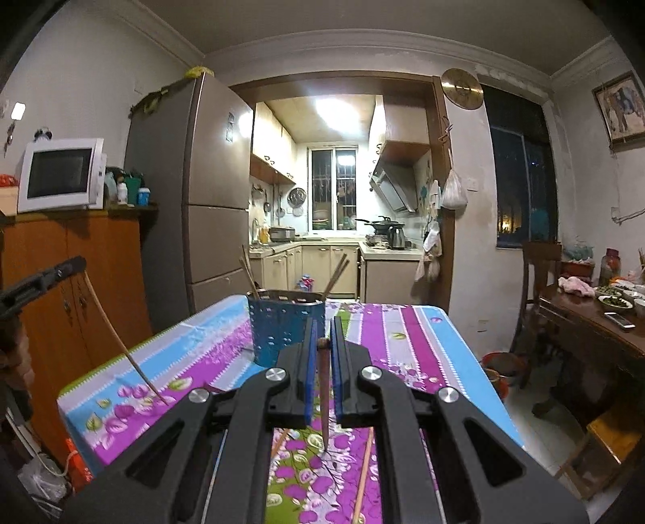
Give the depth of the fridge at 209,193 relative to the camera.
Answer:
106 cm
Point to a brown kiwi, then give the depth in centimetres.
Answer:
not in view
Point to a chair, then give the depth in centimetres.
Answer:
536,282, 135 cm
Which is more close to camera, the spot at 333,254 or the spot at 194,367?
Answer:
the spot at 194,367
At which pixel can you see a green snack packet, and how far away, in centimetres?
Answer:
green snack packet not found
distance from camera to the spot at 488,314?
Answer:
149 cm
